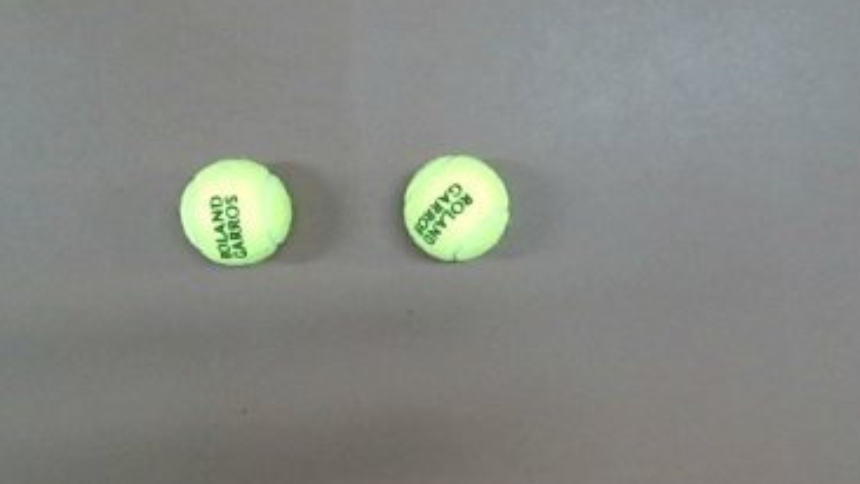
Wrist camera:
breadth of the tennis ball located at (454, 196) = 7cm
